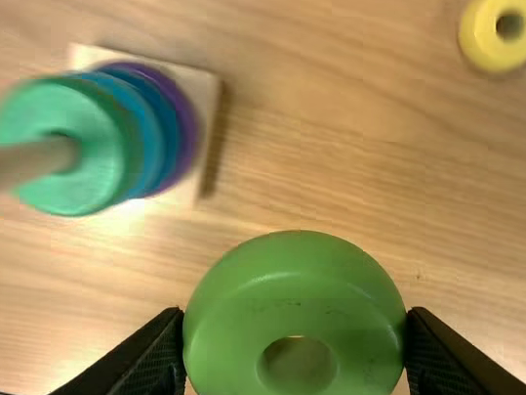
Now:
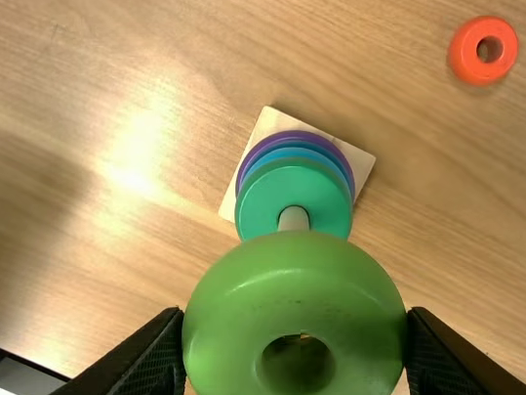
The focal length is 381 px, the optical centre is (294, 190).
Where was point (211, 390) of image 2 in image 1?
moved
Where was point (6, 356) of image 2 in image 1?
out of view
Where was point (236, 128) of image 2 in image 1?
hidden
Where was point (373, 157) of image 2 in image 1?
[211, 77]
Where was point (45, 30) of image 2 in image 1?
out of view
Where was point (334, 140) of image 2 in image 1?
[162, 66]
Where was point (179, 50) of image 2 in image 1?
out of view
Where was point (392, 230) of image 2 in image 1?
[272, 158]
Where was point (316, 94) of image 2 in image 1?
[140, 20]
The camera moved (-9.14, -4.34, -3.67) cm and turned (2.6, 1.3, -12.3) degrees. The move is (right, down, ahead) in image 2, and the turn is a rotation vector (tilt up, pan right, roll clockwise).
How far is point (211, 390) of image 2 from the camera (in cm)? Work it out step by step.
Same point in image 1: it moved, so can't triangulate
Estimated depth ≈ 8.5 cm
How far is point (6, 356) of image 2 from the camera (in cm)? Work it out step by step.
Same point in image 1: out of view, so can't triangulate
Estimated depth ≈ 33.5 cm
